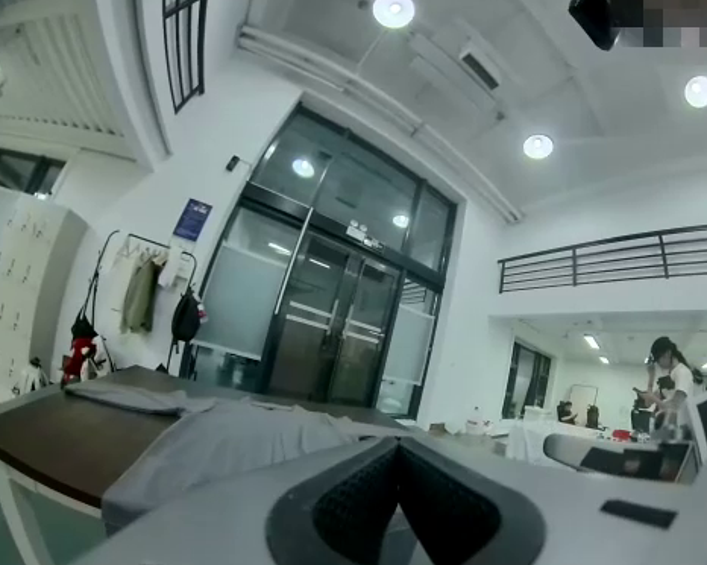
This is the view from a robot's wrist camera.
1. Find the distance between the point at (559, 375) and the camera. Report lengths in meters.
4.99 metres
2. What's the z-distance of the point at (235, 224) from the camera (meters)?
2.85 metres
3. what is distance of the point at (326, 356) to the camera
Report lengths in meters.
2.98 metres
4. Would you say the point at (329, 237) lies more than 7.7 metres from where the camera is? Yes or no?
no
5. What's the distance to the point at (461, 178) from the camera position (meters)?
4.09 metres
